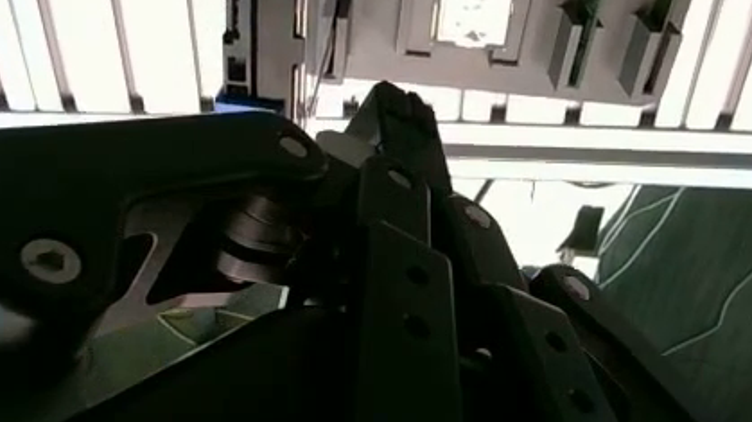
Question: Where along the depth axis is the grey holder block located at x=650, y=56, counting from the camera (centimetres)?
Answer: roughly 33 centimetres

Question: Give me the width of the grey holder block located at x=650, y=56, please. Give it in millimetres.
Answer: roughly 21 millimetres

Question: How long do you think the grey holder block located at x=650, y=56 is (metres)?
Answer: roughly 0.04 metres

